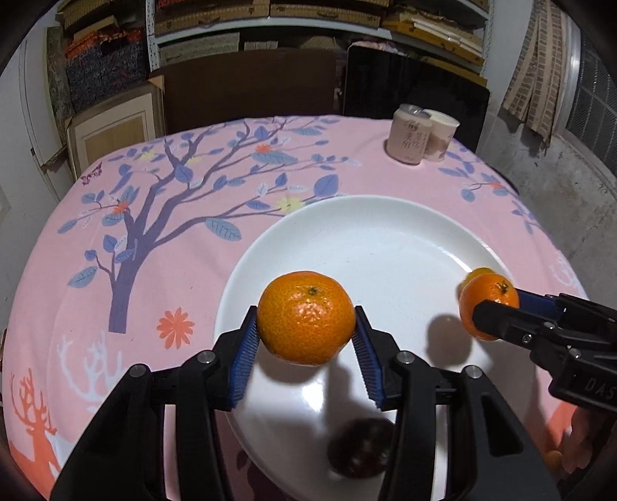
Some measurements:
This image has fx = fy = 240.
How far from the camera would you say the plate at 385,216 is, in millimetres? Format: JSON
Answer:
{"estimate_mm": 217}
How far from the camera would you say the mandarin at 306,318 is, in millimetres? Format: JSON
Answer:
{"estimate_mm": 95}
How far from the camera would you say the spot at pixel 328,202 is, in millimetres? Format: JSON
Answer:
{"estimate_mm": 205}
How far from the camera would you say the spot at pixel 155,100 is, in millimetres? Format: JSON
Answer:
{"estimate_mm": 763}
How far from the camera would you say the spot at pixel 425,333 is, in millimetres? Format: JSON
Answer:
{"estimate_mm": 162}
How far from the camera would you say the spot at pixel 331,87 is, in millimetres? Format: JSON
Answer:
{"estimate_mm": 955}
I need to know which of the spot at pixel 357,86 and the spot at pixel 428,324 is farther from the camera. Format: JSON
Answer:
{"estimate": "spot at pixel 357,86"}
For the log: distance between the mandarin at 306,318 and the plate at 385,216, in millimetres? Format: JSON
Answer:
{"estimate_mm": 157}
